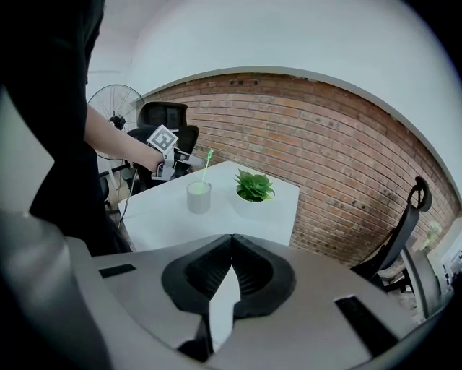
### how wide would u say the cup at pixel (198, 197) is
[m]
~0.080 m

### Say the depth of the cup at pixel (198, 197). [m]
~0.352 m

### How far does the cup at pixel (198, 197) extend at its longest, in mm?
~116 mm

